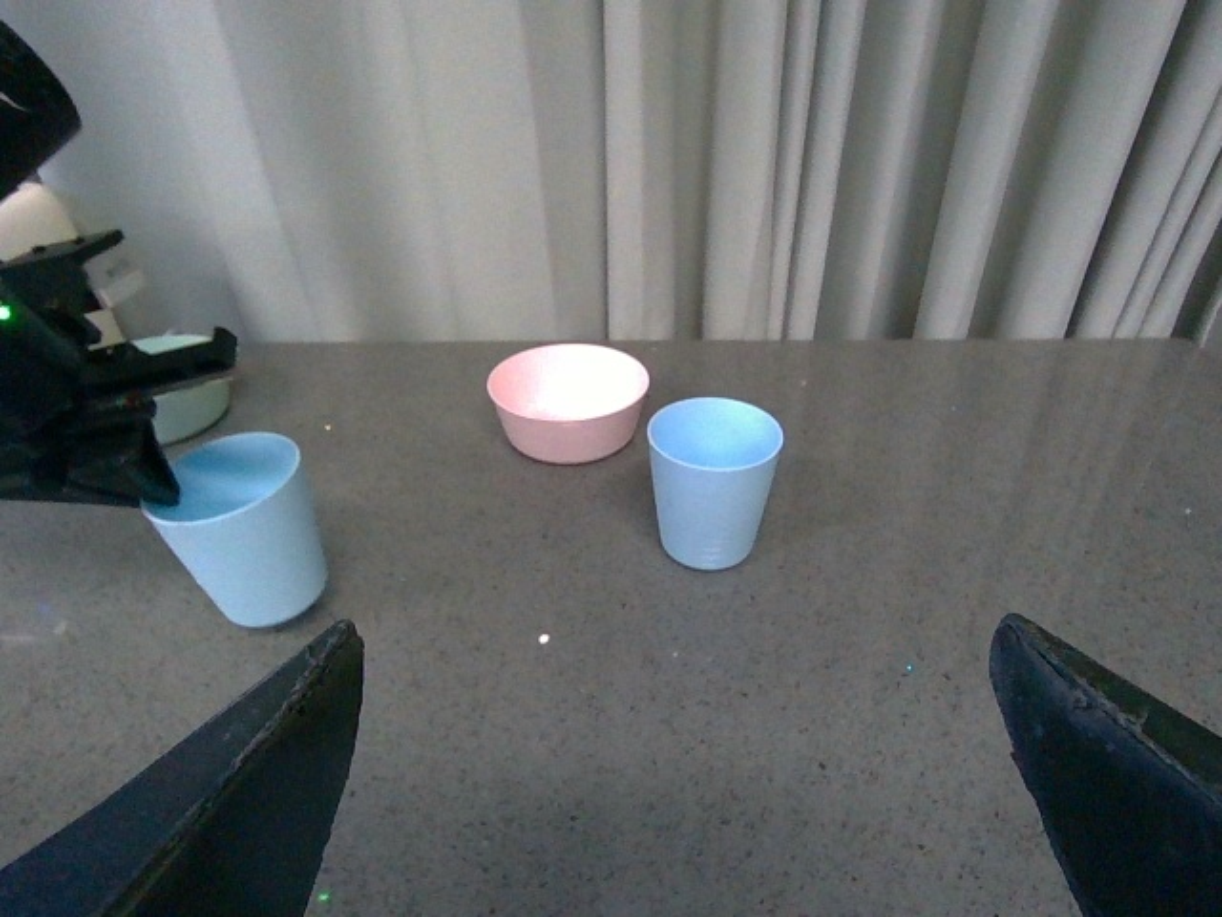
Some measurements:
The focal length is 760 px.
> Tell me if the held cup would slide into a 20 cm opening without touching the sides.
Yes.
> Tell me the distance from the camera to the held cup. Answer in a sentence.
I'd say 36 cm.
